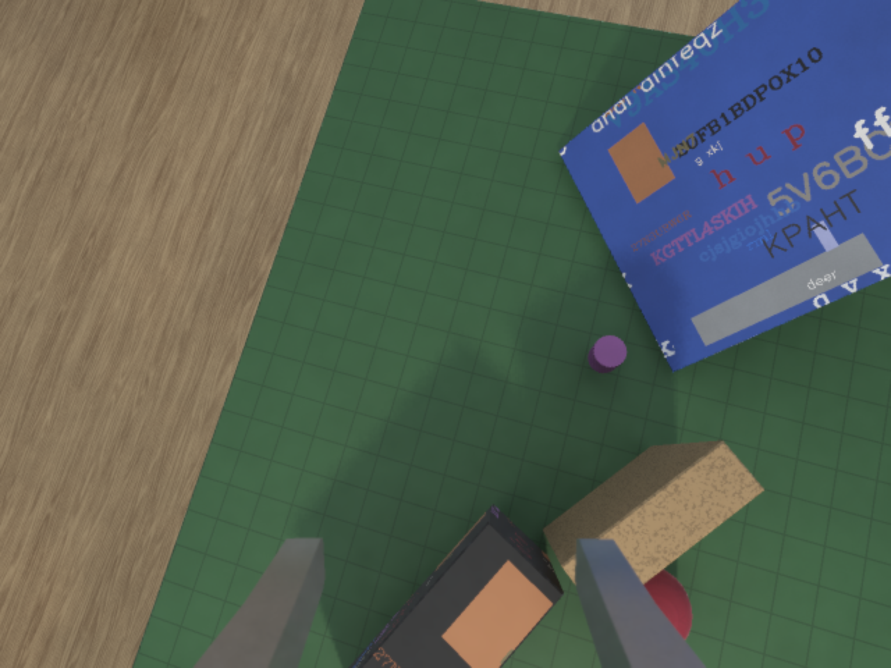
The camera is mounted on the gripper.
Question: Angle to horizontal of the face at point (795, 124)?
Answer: 40 degrees

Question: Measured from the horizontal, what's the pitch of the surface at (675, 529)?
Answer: 0 degrees

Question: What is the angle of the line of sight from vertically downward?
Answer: 13 degrees

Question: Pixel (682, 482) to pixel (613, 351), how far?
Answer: 0.10 m

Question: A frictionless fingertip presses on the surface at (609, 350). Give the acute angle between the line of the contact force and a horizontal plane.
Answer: 90 degrees

